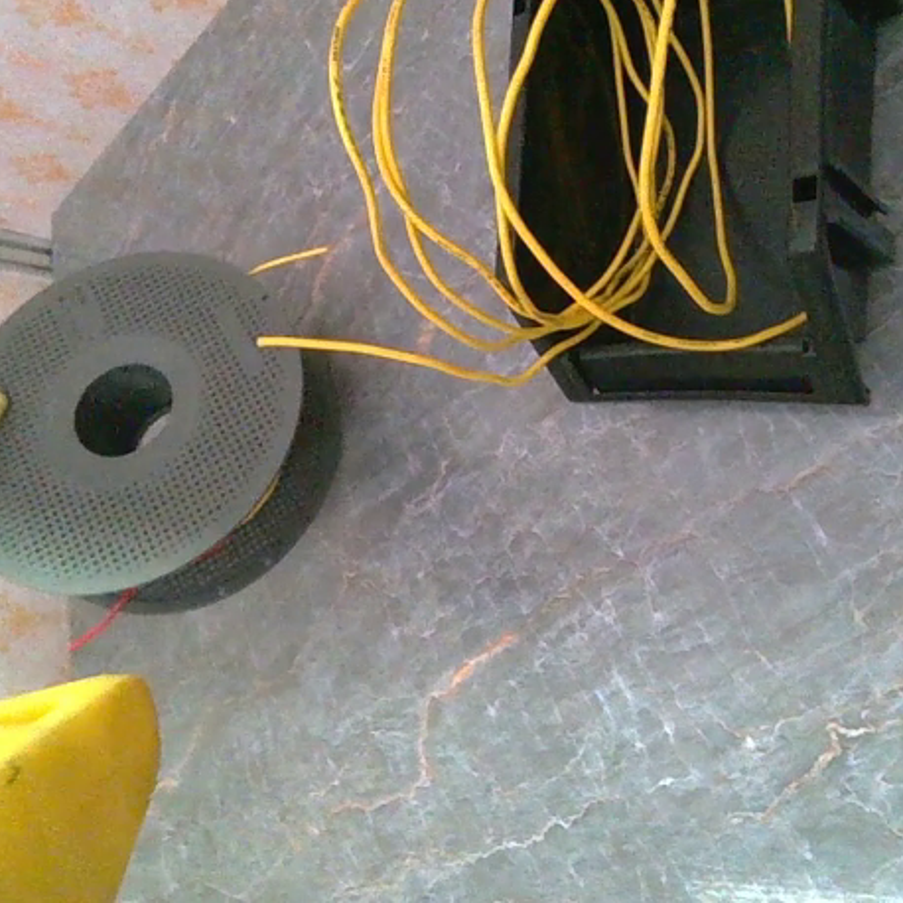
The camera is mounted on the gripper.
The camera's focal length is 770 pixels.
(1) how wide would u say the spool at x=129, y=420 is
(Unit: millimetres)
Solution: 180
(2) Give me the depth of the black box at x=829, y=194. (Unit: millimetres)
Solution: 218
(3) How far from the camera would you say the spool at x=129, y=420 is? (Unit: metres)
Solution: 0.467
